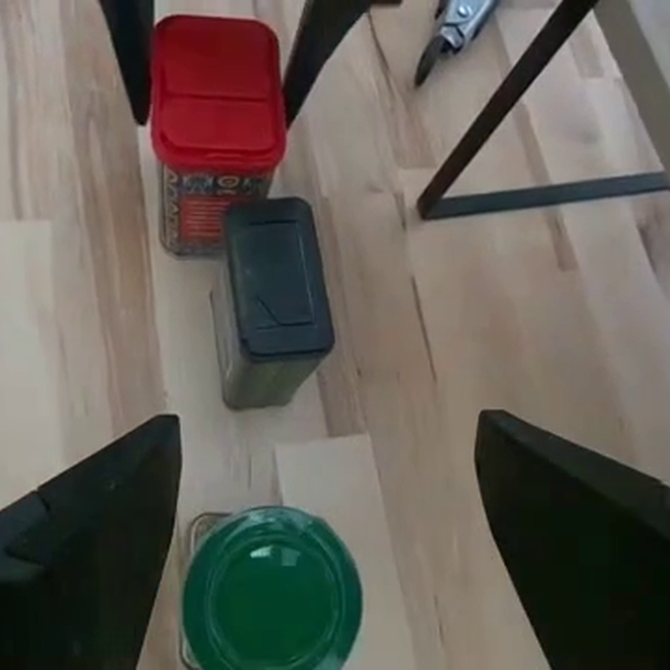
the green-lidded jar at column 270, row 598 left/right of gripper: left
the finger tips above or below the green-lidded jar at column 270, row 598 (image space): above
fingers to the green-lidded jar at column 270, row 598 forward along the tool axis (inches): 0.8
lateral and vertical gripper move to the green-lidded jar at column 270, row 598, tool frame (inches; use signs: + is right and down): [-0.5, 2.2]
